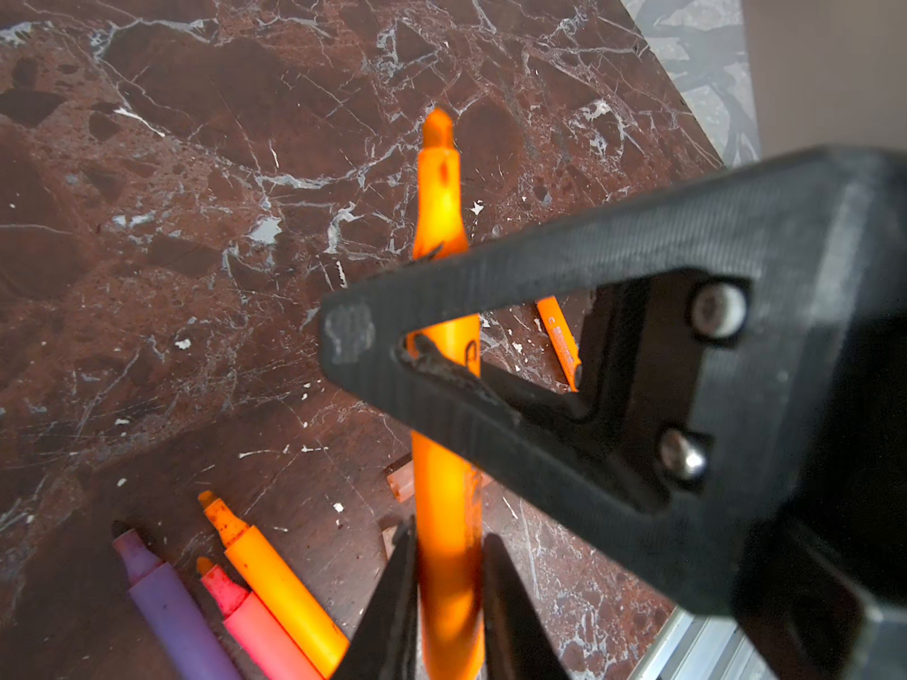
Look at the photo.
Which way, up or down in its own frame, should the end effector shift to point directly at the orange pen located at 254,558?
In the end effector's frame, the vertical direction toward the orange pen located at 254,558 is down.
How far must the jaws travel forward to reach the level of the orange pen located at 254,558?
Around 0.053 m to go.
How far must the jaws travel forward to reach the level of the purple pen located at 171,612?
Around 0.033 m to go.
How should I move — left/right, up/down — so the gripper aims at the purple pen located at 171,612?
Move 0.114 m to the left and 0.077 m down.
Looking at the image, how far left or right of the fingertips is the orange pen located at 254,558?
0.088 m to the left to line up with the orange pen located at 254,558.
